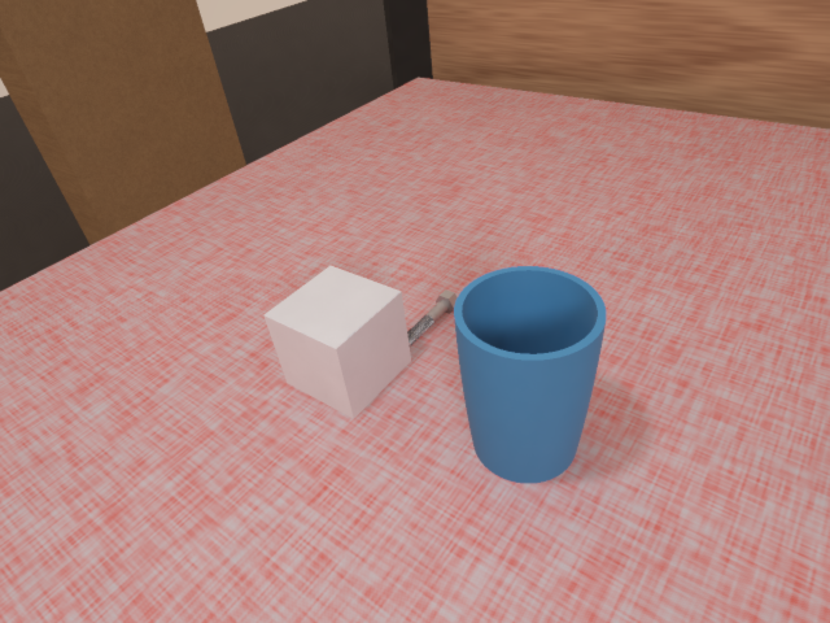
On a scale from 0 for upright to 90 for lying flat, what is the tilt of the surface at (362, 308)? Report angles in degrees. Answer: 90°
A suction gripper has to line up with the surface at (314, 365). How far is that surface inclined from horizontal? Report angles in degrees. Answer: 90°
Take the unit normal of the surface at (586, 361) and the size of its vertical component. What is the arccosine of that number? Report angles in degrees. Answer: 88°
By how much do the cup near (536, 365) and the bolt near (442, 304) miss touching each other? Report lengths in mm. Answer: 64 mm
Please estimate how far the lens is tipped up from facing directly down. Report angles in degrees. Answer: 51°
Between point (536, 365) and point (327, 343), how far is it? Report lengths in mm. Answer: 110 mm
